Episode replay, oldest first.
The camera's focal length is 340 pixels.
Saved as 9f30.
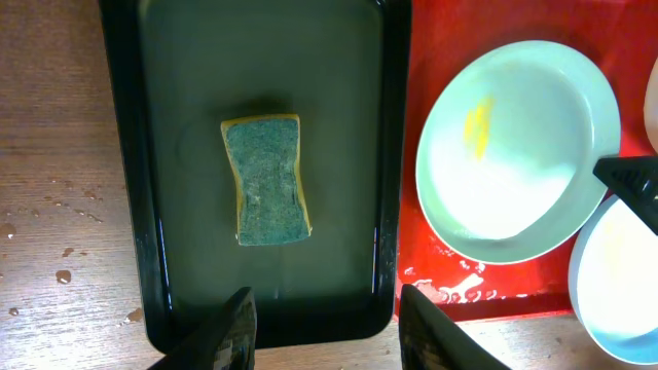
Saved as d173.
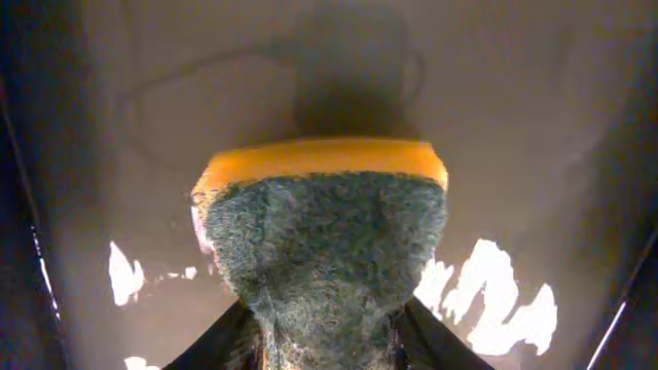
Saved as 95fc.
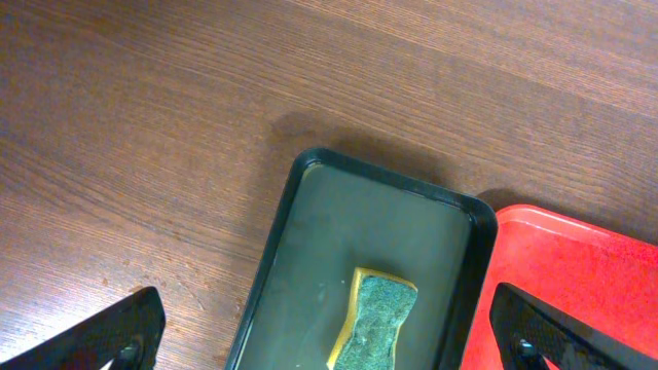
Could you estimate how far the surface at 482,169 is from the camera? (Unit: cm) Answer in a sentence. I'd say 34.1 cm.
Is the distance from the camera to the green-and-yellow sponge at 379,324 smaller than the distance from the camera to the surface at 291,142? Yes
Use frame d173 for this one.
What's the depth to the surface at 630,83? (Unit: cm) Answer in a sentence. It's roughly 8.1 cm from the lens.
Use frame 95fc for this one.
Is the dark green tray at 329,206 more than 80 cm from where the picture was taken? No
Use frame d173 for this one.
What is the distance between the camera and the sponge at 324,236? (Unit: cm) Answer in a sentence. That's 6.8 cm.
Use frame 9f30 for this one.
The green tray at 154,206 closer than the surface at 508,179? Yes
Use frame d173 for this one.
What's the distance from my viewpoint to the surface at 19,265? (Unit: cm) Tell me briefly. Around 9.4 cm.
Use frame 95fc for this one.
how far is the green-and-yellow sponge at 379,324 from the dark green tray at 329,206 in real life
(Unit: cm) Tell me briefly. Somewhere around 11.5 cm.
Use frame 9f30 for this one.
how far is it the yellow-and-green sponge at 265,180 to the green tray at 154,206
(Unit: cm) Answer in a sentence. They're about 8.9 cm apart.
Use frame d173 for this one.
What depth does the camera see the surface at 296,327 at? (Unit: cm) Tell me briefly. Maybe 7.6 cm.
